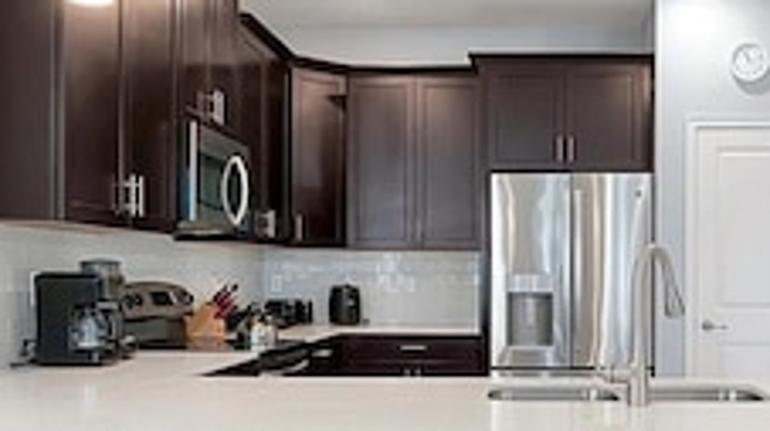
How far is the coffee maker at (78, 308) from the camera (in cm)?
305.5
